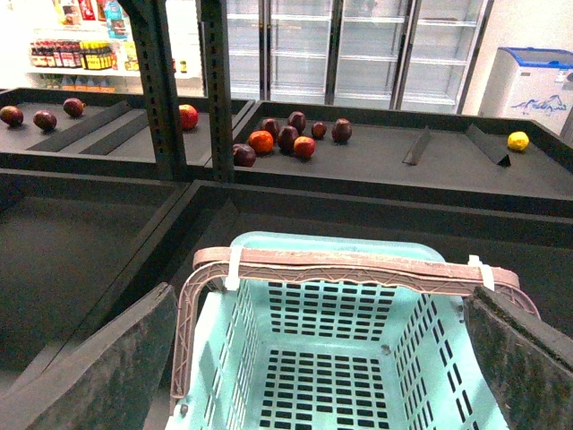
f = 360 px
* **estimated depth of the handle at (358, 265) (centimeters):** 28.3
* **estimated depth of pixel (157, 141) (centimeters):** 88.8
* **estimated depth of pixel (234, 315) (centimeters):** 44.2
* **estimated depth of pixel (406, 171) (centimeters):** 118.1
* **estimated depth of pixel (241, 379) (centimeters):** 46.5
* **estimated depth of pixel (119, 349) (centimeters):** 7.4
